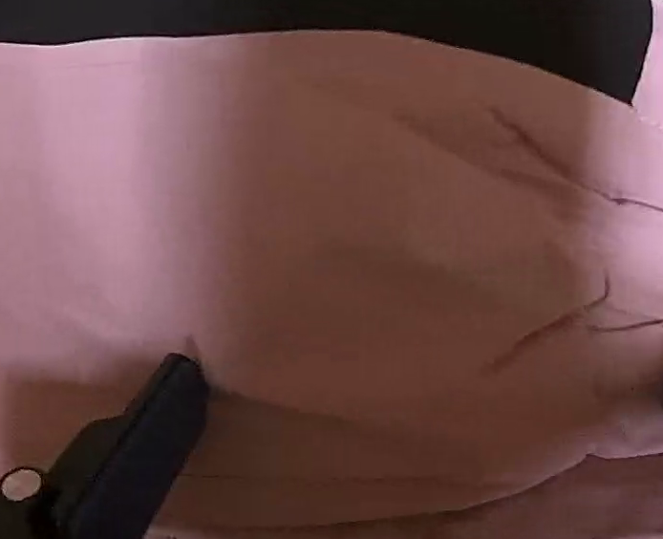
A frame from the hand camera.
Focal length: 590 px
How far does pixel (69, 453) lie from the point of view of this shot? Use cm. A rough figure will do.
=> Approximately 8 cm.
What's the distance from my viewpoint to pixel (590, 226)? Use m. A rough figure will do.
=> Roughly 0.11 m from the viewpoint.
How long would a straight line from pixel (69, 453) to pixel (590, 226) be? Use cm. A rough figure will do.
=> About 11 cm apart.
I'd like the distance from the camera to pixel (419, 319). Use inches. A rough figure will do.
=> Roughly 4 in.
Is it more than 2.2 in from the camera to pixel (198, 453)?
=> yes
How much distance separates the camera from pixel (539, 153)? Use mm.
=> Depth: 112 mm.
